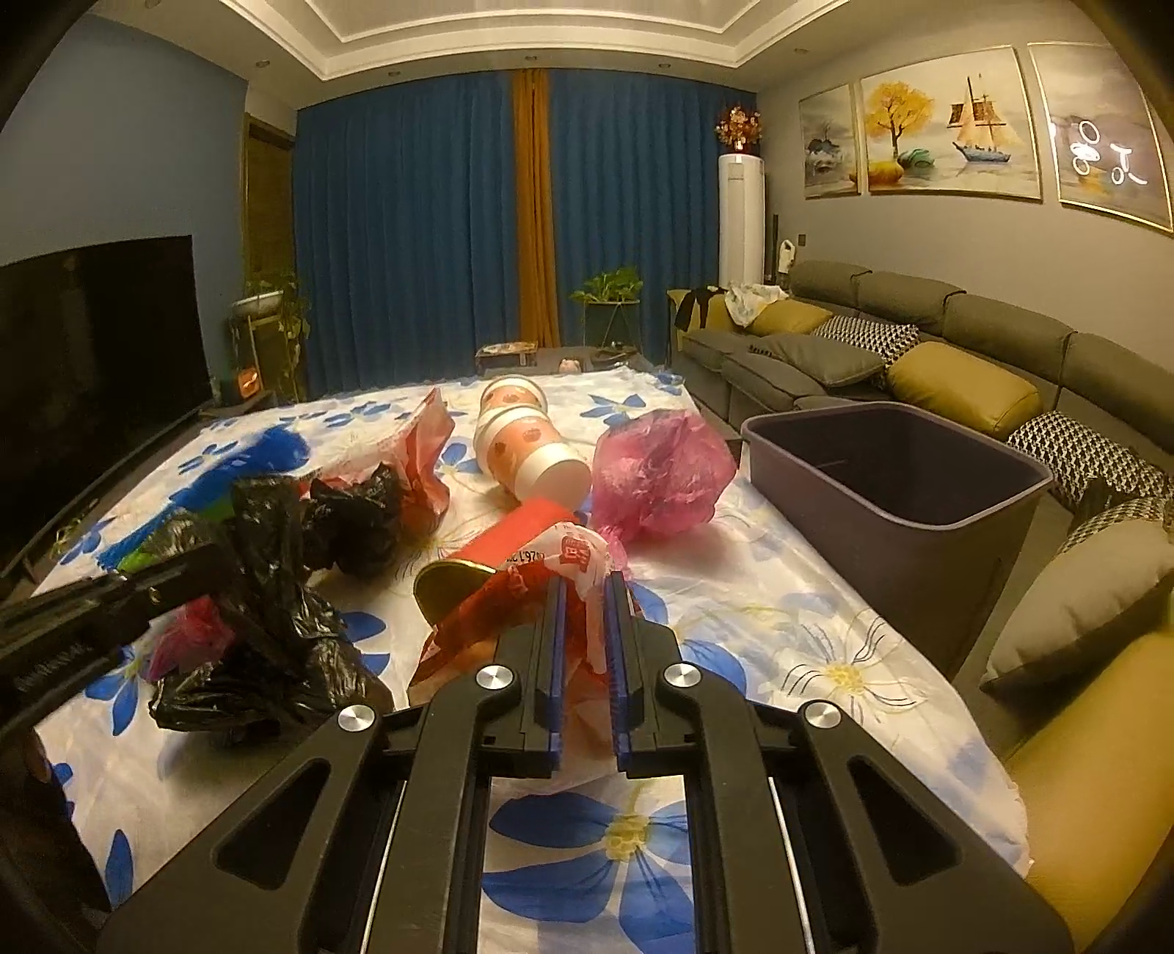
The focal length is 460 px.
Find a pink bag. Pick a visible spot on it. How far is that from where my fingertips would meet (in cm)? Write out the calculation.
Where the fingertips would meet: at (587, 605), depth ≈ 12.9 cm
Pink bag: at (662, 468), depth ≈ 29.6 cm
Ahead = object depth - fingertip depth = 29.6 - 12.9 = 16.7 cm
Right of the fingertips ≈ 5.1 cm
Down from the fingertips ≈ -4.4 cm
Straight-line distance = √(ahead² + right² + down²) = √(16.7² + 5.1² + (-4.4)²) = 18.0 cm
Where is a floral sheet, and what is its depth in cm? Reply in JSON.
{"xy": [585, 866], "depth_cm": 12.4}
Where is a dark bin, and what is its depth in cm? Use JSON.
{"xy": [915, 505], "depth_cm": 39.9}
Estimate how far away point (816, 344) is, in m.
1.798
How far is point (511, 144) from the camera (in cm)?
261.3
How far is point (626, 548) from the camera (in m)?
0.310
